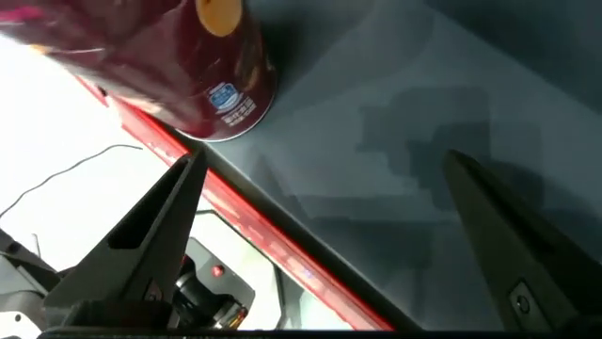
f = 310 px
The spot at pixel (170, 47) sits 88mm from the camera.
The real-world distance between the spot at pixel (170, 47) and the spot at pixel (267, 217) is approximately 100mm.
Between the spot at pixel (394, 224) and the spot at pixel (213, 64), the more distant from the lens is the spot at pixel (394, 224).
